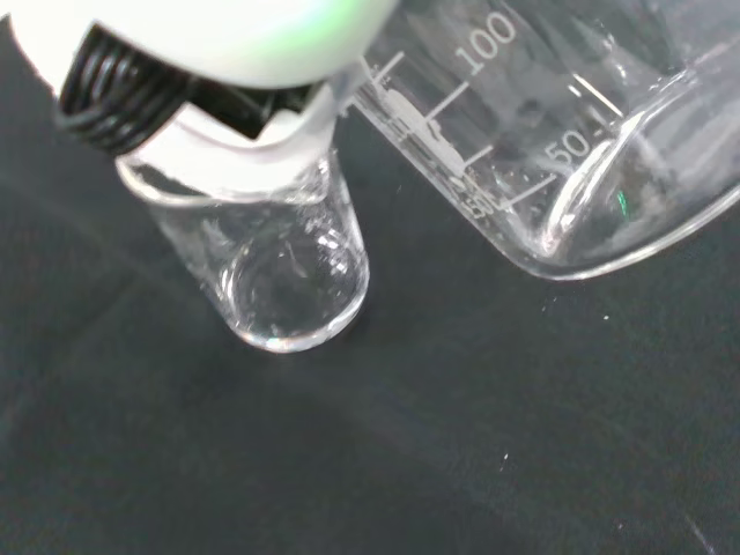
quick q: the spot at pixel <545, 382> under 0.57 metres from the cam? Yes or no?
Yes.
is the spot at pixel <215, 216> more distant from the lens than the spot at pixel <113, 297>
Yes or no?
No.
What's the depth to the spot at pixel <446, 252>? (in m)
About 0.302 metres.
